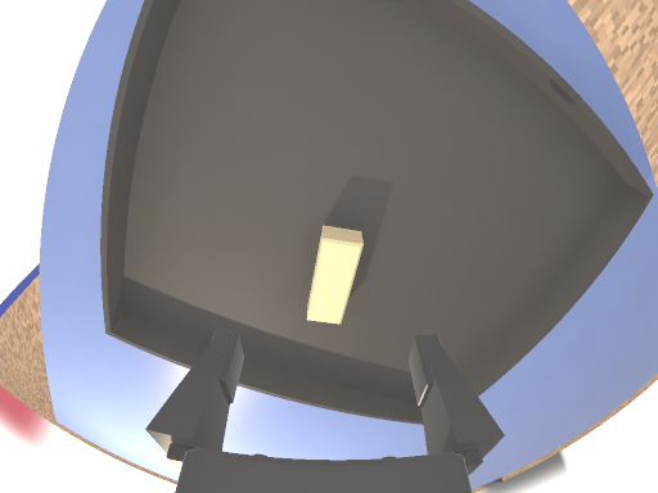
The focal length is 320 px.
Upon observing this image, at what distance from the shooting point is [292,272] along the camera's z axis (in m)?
0.199

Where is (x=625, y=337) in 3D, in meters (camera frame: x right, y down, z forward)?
(0.374, 0.114, 0.264)

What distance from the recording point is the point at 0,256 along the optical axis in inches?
16.79

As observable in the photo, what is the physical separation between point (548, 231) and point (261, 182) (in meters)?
0.191

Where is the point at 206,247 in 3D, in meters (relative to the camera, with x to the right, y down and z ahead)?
(-0.077, 0.000, 0.189)

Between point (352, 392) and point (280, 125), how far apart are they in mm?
228

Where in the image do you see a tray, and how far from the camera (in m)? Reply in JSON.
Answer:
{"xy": [372, 153], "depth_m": 0.159}

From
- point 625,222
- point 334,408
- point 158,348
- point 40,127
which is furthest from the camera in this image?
point 40,127

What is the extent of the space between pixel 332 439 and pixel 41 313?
369mm

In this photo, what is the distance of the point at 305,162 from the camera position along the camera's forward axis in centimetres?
16.2

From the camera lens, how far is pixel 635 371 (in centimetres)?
32.3

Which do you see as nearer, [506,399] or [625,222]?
[625,222]

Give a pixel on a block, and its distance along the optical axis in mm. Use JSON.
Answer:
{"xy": [334, 274], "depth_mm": 179}

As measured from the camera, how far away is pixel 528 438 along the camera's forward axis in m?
0.395

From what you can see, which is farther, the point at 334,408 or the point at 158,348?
the point at 334,408

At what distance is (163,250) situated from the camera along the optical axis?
0.191 meters

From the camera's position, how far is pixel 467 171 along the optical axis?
163 mm

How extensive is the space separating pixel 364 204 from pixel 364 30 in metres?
0.094

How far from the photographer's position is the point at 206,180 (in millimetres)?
166
